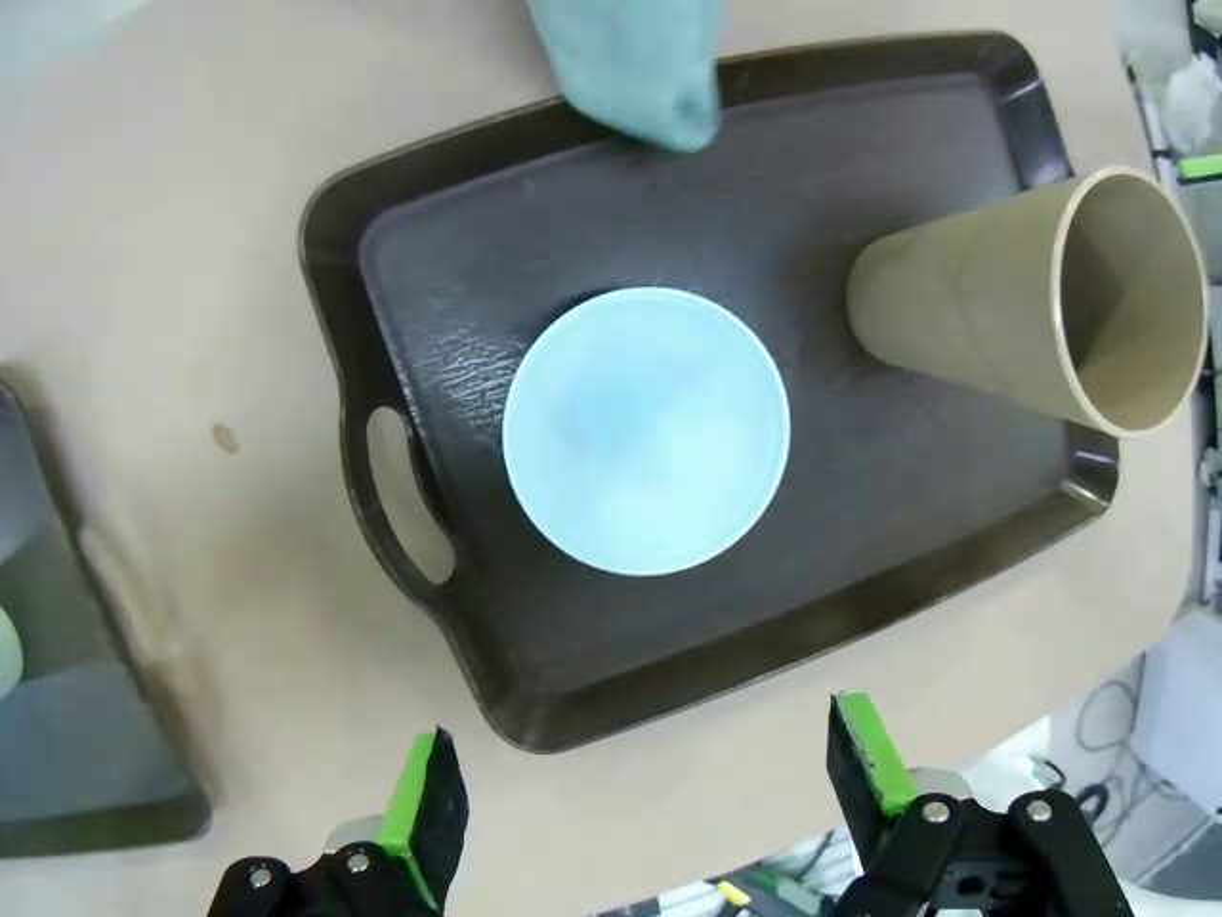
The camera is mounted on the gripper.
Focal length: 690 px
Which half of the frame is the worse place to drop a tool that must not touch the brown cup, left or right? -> right
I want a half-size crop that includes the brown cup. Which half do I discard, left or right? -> left
